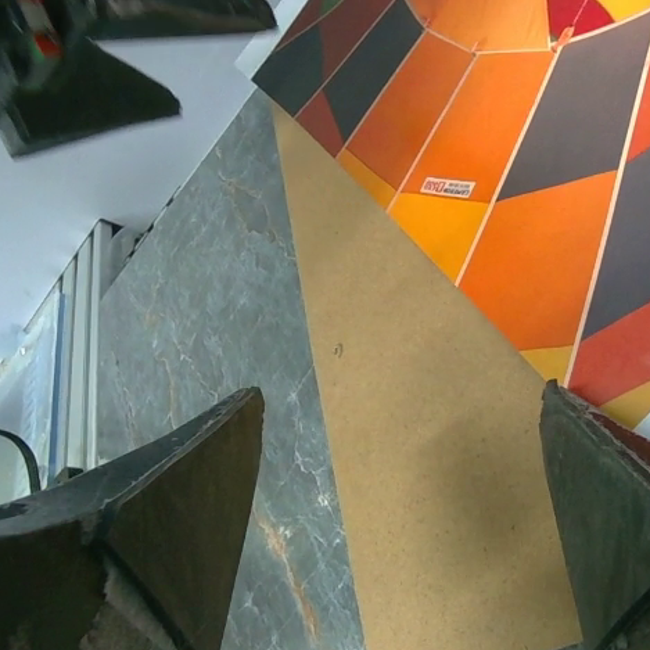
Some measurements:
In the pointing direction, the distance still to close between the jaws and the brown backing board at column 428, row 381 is 0.025 meters.
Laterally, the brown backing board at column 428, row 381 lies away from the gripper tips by 0.008 meters right.
